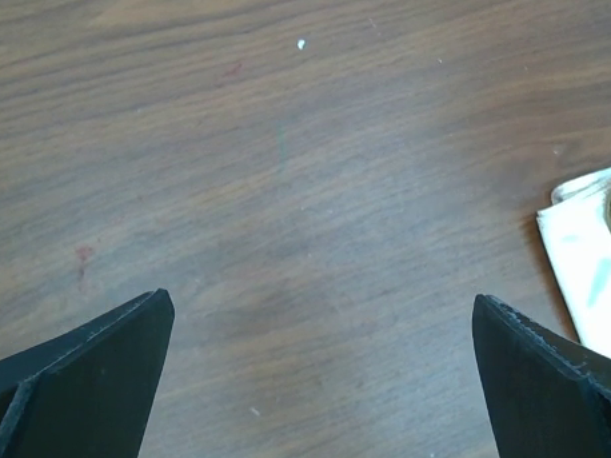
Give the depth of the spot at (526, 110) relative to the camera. 32.2 centimeters
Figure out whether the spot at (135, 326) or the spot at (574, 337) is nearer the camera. The spot at (135, 326)
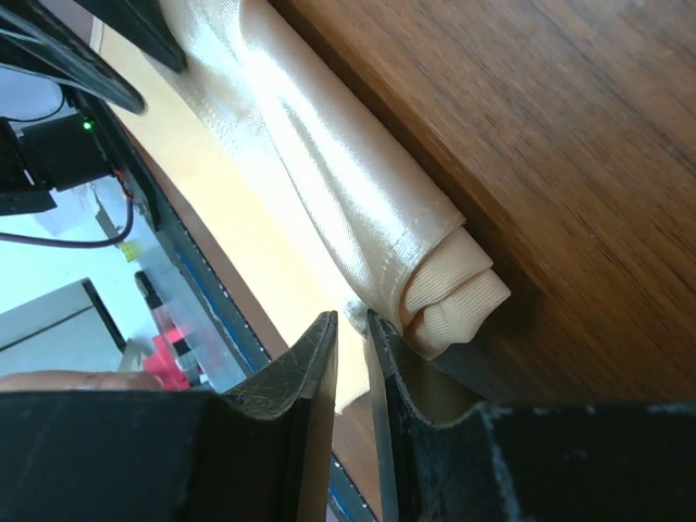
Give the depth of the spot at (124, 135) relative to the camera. 39.1 centimeters
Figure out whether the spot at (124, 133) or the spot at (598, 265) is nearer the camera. The spot at (598, 265)
